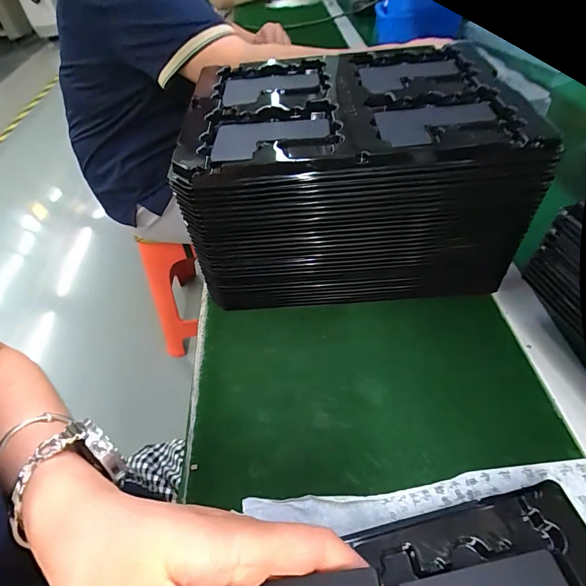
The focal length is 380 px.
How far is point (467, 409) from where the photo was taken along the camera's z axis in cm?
31.2

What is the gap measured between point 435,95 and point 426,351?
225 millimetres

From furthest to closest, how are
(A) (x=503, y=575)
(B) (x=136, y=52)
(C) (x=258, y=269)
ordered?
(B) (x=136, y=52)
(C) (x=258, y=269)
(A) (x=503, y=575)

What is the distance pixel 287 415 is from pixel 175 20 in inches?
24.55

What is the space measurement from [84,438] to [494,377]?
1.022 ft

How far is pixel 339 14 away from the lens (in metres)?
1.115

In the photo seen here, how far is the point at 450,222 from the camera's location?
13.00 inches

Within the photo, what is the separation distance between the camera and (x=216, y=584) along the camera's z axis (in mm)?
154

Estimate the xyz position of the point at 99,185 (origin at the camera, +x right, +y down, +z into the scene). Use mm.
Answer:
(-420, -233, 834)

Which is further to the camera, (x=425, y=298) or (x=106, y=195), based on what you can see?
(x=106, y=195)

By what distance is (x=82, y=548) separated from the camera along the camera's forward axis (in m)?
0.161

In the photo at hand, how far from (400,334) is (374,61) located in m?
0.289

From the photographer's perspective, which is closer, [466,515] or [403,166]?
[466,515]

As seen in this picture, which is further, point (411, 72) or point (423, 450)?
point (411, 72)

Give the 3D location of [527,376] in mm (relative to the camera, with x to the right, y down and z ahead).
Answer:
(200, 71, 327)

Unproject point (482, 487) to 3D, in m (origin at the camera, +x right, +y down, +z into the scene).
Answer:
(0.135, 0.139, 0.274)

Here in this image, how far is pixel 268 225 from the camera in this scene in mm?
325

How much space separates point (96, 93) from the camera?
2.391 feet

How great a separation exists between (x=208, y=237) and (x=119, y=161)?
591mm

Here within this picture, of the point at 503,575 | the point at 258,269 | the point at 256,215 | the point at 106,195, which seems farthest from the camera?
the point at 106,195

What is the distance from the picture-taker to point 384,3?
1.017 meters

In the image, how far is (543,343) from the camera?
35.1 cm

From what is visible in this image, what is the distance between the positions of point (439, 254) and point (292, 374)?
6.88 inches
